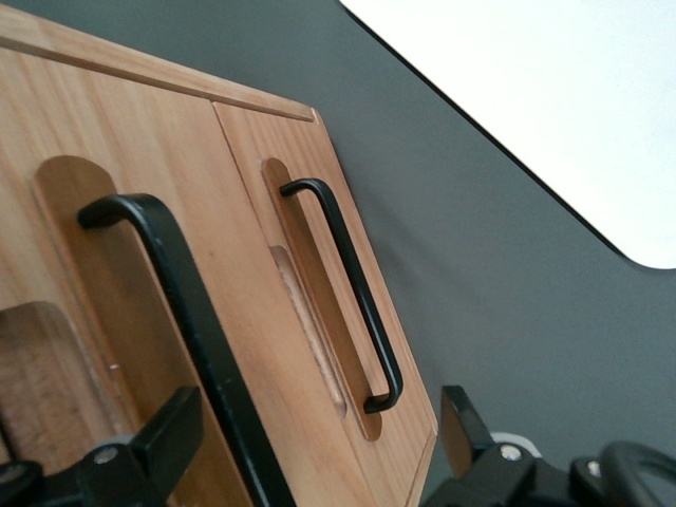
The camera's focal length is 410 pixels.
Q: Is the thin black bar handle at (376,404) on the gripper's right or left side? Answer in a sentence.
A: With the gripper as reference, the thin black bar handle at (376,404) sits to the right.
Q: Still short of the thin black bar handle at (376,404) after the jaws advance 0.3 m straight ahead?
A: no
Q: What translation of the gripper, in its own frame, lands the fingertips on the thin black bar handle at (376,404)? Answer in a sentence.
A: Measured from the fingertips in the gripper's own frame, the thin black bar handle at (376,404) lies 0.032 m right, 0.068 m down and 0.121 m forward.
